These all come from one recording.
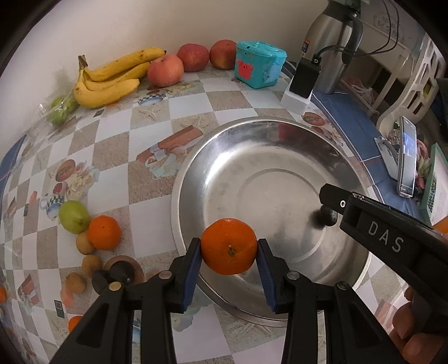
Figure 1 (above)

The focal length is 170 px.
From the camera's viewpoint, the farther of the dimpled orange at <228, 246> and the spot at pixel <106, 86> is the spot at pixel <106, 86>.
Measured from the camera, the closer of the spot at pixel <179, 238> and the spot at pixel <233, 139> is the spot at pixel <179, 238>.
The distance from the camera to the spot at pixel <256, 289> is fifteen centimetres.
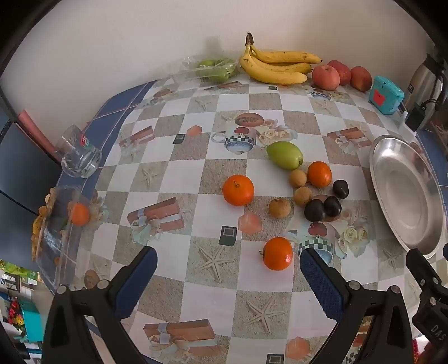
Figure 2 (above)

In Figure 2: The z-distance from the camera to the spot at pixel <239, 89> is thirty-four centimetres.
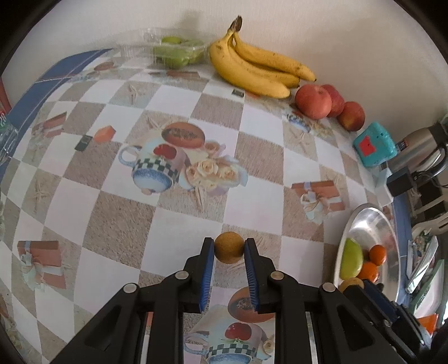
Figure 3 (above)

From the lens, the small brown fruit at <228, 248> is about twelve centimetres away.
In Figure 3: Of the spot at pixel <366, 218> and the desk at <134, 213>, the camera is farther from the spot at pixel <366, 218>.
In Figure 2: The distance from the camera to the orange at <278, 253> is sixteen centimetres.
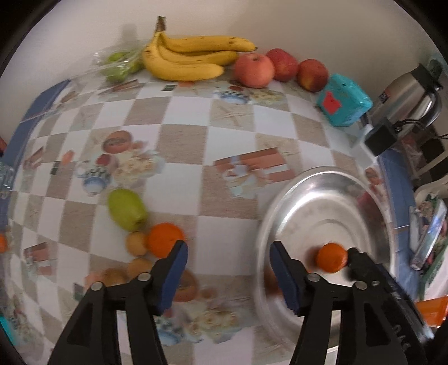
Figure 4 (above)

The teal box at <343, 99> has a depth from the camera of twenty-one centimetres.
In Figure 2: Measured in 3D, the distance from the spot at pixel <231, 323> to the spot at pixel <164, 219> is seventeen centimetres.
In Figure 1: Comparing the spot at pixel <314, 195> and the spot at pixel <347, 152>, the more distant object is the spot at pixel <347, 152>.
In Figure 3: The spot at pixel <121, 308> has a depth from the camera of six centimetres.
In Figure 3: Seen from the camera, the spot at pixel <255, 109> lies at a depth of twenty-four centimetres.
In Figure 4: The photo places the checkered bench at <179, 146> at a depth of twenty-one centimetres.
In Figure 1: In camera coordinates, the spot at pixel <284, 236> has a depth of seventeen centimetres.
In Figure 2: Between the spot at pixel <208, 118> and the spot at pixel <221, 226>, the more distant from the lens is the spot at pixel <208, 118>.
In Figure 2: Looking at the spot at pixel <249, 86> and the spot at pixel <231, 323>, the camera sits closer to the spot at pixel <231, 323>.
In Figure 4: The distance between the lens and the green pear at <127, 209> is fourteen centimetres.
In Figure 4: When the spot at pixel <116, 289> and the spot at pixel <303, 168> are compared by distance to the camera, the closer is the spot at pixel <116, 289>.
